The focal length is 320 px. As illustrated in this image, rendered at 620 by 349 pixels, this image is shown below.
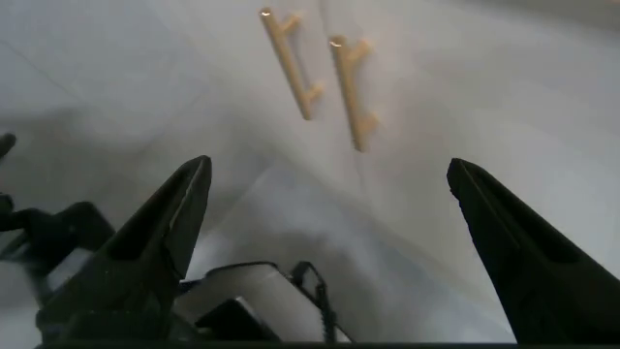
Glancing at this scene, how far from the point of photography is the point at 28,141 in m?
0.556

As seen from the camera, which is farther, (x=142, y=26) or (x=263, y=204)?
(x=263, y=204)

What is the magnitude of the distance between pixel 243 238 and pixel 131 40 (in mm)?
625

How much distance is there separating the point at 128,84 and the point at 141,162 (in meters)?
0.191

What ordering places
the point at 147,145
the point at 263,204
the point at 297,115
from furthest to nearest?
1. the point at 263,204
2. the point at 147,145
3. the point at 297,115

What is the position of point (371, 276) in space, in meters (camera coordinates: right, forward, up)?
(0.164, 0.830, -0.269)

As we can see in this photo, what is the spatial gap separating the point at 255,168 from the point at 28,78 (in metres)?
0.608

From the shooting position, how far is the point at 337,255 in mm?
879

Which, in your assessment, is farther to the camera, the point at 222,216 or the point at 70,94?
the point at 222,216

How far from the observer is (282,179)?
3.362 ft

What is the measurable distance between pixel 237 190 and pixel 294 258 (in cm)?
29.1

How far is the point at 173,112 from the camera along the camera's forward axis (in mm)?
731

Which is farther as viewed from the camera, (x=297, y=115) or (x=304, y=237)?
(x=304, y=237)

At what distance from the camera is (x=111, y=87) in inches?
23.85

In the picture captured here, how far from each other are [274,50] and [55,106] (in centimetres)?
45.9

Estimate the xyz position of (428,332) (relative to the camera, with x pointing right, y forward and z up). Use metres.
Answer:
(0.281, 0.742, -0.372)

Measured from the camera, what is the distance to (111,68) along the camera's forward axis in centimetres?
58.9

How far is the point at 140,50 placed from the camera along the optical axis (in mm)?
610

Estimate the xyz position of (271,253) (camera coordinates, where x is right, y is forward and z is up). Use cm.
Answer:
(-11.1, 94.8, -23.7)

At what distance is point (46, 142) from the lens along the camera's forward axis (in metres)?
0.576

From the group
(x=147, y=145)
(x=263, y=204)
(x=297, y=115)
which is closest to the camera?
(x=297, y=115)

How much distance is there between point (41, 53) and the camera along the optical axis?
0.508 meters

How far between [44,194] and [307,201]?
24.61 inches
